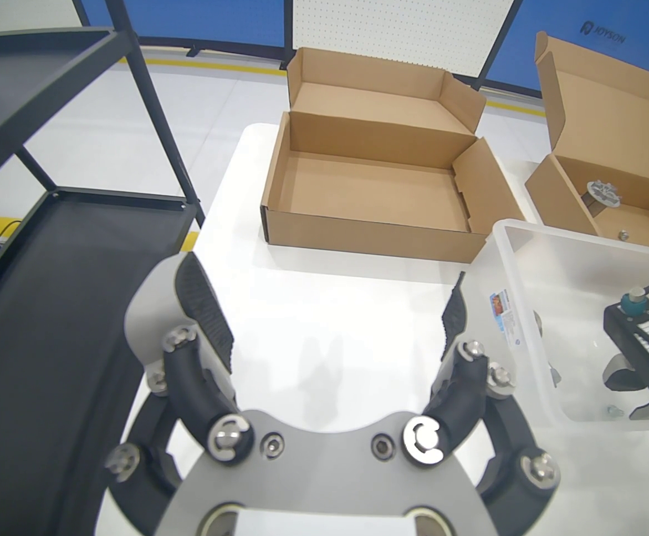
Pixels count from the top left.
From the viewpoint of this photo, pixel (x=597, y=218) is 458 mm away.
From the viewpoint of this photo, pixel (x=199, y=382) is 74 mm away.
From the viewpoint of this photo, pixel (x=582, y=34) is 1518 mm away.
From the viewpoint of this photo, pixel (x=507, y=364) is 83 mm away.
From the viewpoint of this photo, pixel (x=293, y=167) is 422 mm away.
